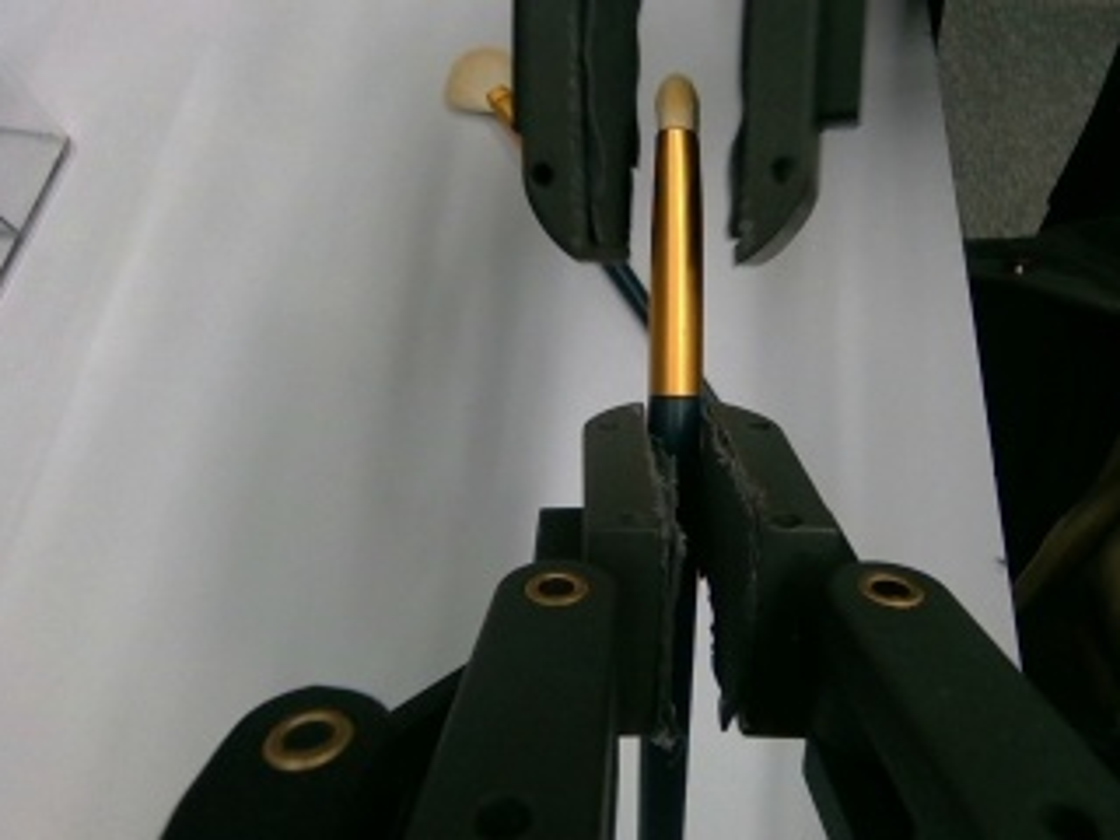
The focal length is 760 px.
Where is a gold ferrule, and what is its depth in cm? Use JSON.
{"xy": [677, 159], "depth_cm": 10.1}
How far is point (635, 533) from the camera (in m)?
0.07
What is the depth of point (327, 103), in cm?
26.7
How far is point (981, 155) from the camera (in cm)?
102.9
